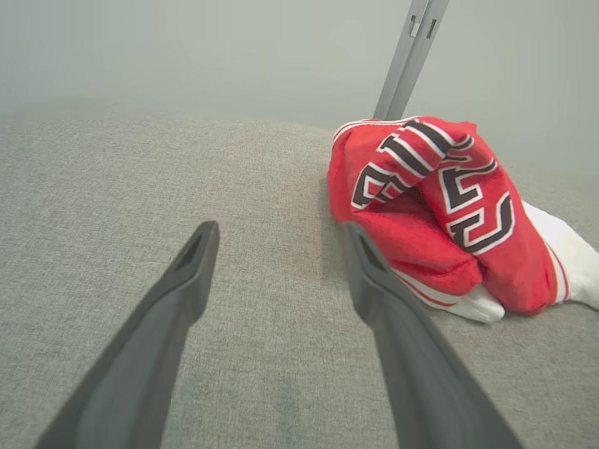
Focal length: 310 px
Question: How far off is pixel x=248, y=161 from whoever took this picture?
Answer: 299 mm.

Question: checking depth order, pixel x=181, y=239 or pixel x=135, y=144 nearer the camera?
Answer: Pixel x=181, y=239.

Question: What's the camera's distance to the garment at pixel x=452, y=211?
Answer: 180 mm.

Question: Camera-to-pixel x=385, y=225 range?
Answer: 174 mm.

